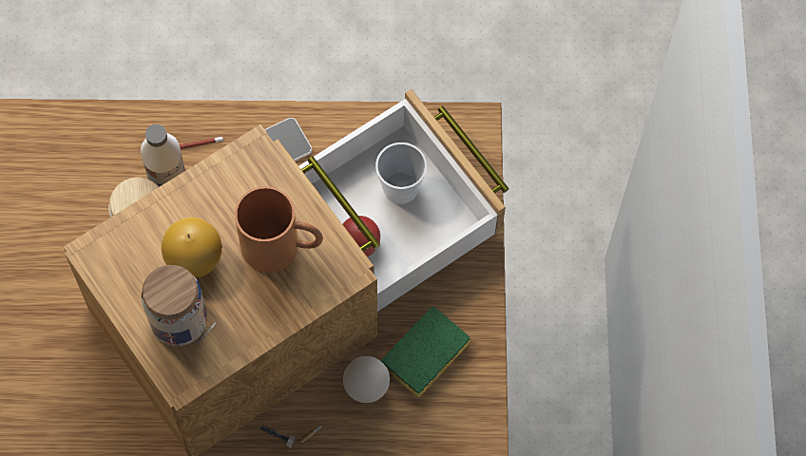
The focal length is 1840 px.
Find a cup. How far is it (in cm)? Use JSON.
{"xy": [401, 171], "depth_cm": 276.0}
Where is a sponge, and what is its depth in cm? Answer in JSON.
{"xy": [426, 351], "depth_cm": 265.3}
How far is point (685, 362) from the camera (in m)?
2.52
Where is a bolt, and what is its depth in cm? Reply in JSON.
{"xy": [285, 438], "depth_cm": 261.3}
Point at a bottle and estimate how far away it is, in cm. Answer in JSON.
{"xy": [161, 155], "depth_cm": 263.6}
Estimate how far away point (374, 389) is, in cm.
259.8
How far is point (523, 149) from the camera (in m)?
3.55
